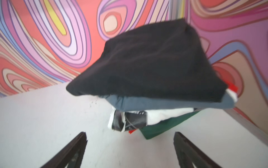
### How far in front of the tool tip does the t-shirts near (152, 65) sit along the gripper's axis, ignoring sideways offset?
0.077 m

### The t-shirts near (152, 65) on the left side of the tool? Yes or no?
no

